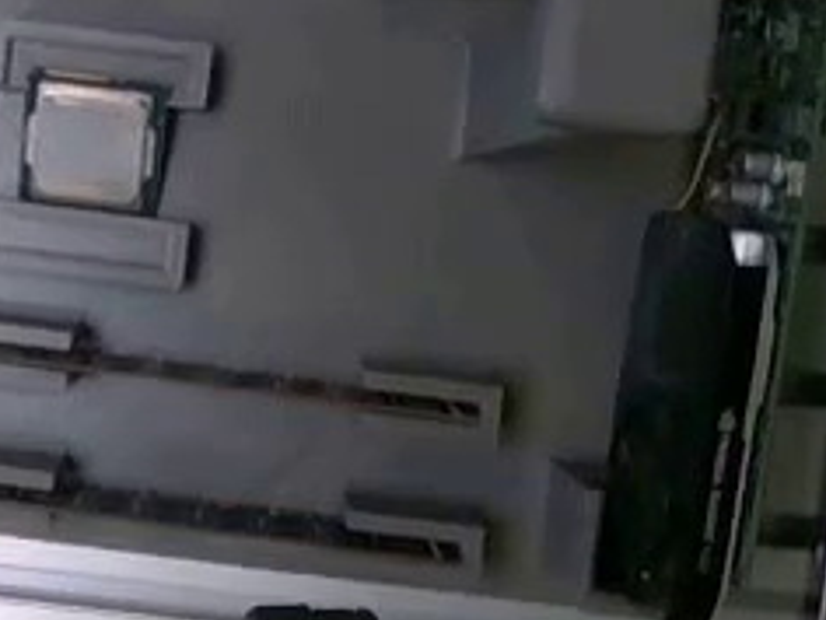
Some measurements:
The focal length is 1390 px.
The tray seen at [565, 250] is offset from the card seen at [712, 387], in the camera's directions, by 1.4 centimetres to the left, 2.8 centimetres up and 7.1 centimetres forward.
Considering only the image's vertical axis, the way the CPU lies from the card is up.
The direction the ram must move sideways to be horizontally centred in the image is right.
For the card to get to the CPU, it must be dragged across the image to the left.
Sliding the ram over to the tray seen at [565, 250] would move it in the image in this vertical direction: up.
